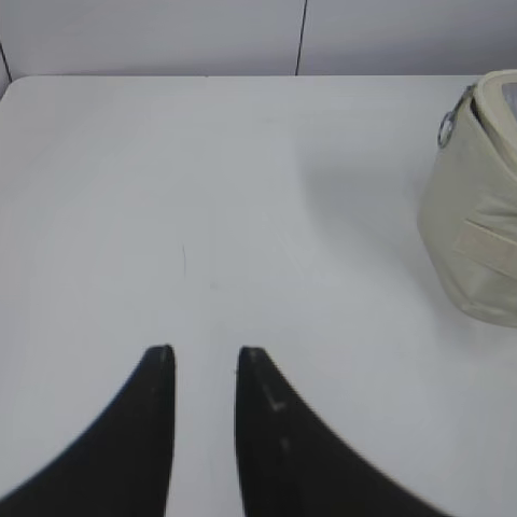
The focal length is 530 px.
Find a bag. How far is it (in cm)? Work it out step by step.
Pixel: (483, 215)
Edges: (477, 80), (477, 319)
Apparent size = 319 − 80 = 239 px
Actual size ≈ 18.2 cm
Depth = focal length × actual size ÷ apparent size = 530 × 18.2 ÷ 239 = 40.4 cm
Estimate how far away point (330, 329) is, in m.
0.412
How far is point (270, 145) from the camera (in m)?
0.576
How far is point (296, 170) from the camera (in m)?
0.546
